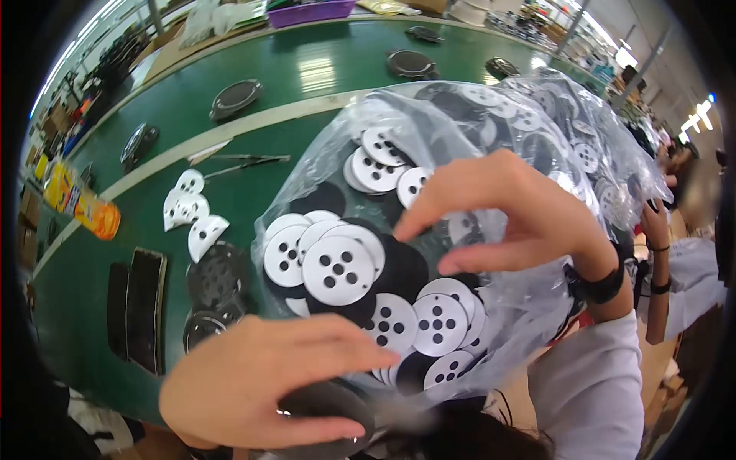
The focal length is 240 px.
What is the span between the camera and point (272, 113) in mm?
305

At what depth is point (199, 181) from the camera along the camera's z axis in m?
0.255

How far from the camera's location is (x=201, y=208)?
0.243 m

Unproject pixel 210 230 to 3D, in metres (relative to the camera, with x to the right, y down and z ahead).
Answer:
(-0.196, 0.005, 0.231)

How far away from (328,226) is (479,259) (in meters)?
0.145

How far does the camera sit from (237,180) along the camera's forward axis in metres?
0.261

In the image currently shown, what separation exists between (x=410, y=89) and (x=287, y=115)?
0.184 m

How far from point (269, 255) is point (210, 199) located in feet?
0.420

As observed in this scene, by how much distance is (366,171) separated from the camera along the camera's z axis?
260mm

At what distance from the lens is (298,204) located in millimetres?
259

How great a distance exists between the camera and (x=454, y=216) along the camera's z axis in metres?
0.258

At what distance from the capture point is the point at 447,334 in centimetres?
20.5

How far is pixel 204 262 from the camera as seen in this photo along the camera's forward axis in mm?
218

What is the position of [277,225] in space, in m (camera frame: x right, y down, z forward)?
(-0.105, -0.001, 0.241)

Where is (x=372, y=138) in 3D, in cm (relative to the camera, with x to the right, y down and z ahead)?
(-0.4, -10.4, 26.9)

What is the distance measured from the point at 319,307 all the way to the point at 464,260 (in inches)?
5.18
